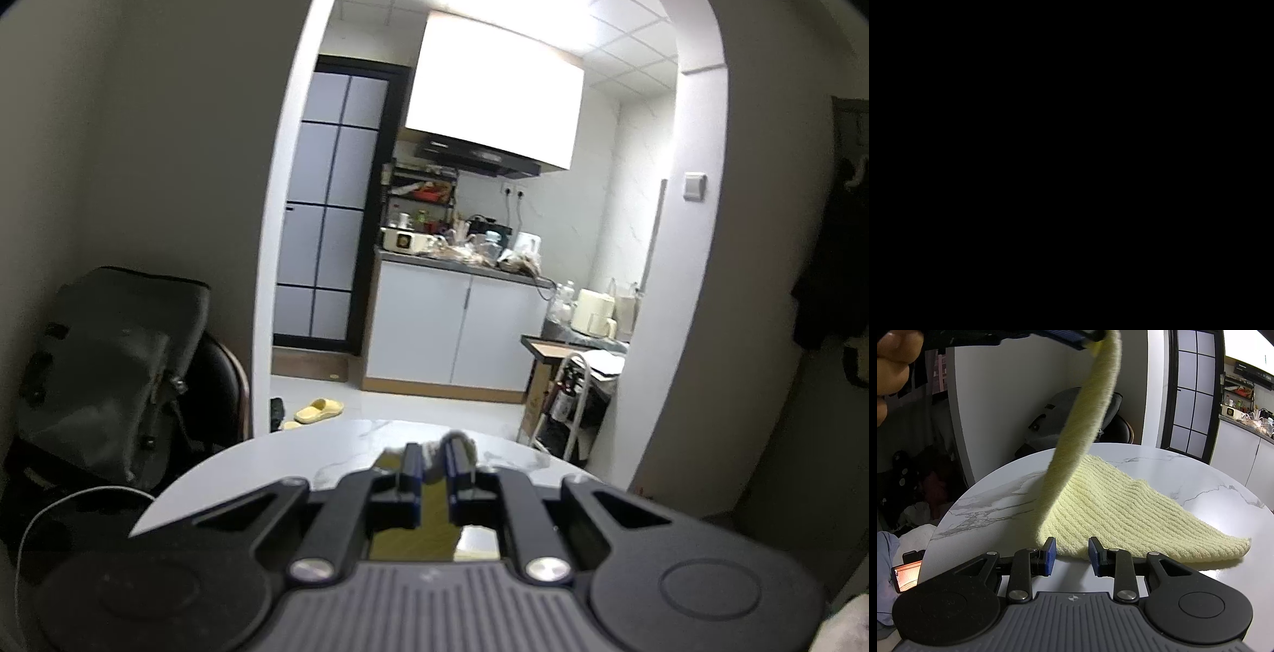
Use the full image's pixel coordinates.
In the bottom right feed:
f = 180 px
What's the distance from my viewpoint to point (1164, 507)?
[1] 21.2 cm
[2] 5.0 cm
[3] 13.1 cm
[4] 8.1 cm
1
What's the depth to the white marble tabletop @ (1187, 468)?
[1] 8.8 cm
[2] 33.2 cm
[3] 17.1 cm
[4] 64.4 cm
2
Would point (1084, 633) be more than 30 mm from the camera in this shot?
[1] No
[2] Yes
2
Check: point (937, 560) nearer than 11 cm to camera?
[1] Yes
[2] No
2
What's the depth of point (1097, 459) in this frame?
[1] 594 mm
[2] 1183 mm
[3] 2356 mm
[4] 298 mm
4
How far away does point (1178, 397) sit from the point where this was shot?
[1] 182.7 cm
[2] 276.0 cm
1
